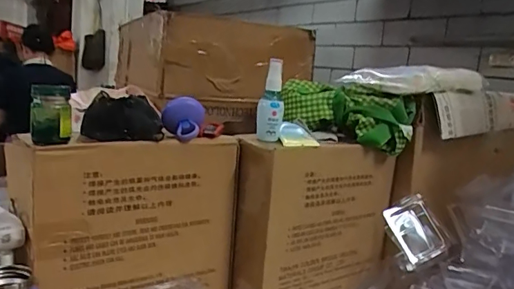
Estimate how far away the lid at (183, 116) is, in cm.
65.1
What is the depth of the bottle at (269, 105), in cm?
69.6
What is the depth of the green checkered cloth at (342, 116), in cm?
78.5
